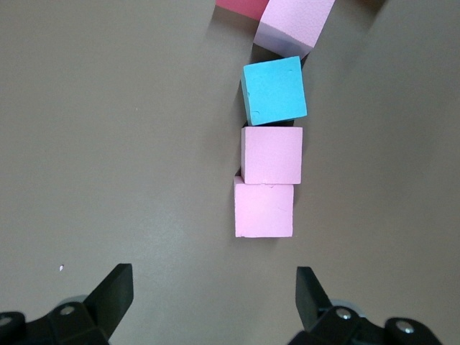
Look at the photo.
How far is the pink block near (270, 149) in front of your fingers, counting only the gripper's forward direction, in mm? ~136 millimeters.
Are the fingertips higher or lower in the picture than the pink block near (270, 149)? Lower.
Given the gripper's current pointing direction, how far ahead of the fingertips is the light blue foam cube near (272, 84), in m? ~0.136 meters.
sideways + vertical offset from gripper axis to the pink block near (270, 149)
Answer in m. 0.050 meters right, 0.078 meters up.
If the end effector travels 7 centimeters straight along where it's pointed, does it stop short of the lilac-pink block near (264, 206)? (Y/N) Y.
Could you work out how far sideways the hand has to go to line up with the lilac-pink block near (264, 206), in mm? 45 millimeters right.
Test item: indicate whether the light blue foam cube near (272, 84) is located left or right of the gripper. Right.
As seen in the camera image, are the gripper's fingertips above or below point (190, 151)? Below.
